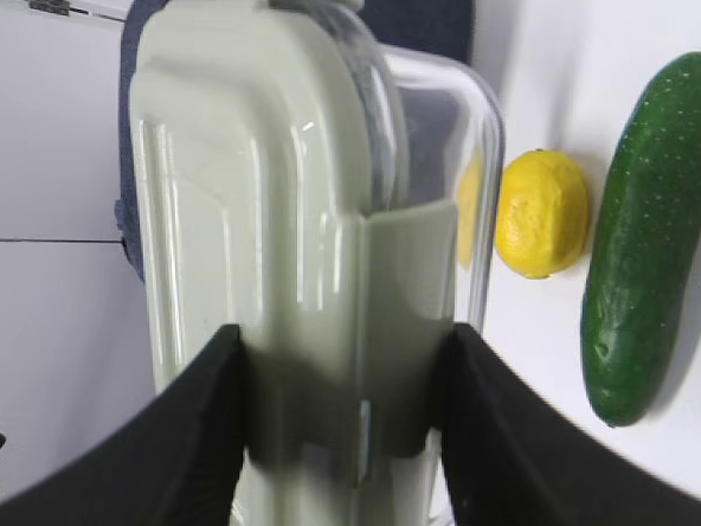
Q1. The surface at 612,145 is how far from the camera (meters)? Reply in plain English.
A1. Depth: 0.311 m.

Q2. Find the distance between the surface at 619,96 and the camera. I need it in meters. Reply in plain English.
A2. About 0.306 m.

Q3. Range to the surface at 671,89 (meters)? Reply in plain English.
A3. Somewhere near 0.244 m.

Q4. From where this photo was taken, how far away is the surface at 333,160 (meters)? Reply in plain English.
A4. The camera is 0.090 m from the surface at 333,160.

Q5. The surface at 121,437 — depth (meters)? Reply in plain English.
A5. Its depth is about 0.080 m.

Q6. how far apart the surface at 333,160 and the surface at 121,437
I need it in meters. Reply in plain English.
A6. They're about 0.050 m apart.

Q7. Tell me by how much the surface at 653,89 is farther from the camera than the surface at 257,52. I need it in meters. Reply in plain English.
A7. I'd say 0.153 m.

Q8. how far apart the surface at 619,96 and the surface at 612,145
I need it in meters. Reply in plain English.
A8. Estimated: 0.025 m.

